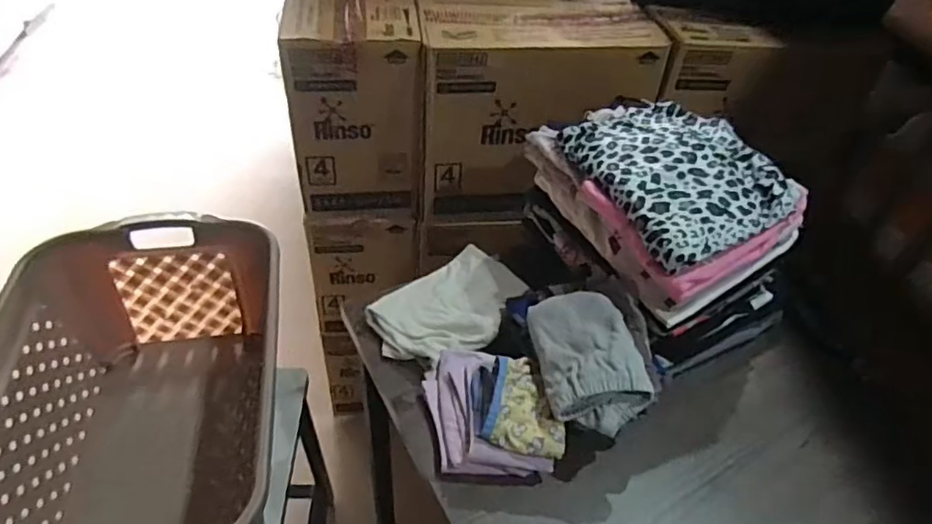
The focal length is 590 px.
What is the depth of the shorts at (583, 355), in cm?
68.5
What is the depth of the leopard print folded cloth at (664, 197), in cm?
73.8
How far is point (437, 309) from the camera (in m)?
0.823
